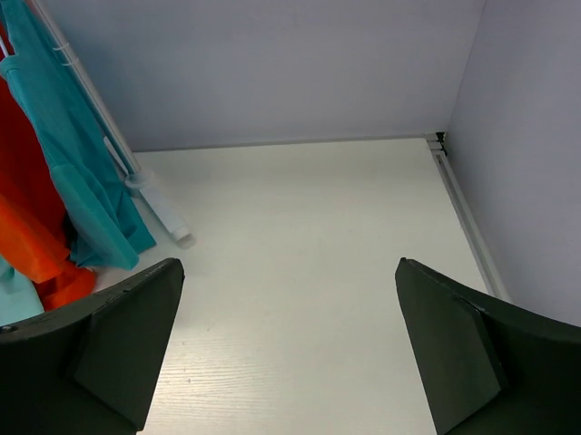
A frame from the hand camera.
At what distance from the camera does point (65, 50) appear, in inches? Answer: 19.2 in from the camera.
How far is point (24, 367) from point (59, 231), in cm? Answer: ~54.8 cm
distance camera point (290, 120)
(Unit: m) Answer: Its depth is about 0.751 m.
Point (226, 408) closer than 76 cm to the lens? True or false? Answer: true
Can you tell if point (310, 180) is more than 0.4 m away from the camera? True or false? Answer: true
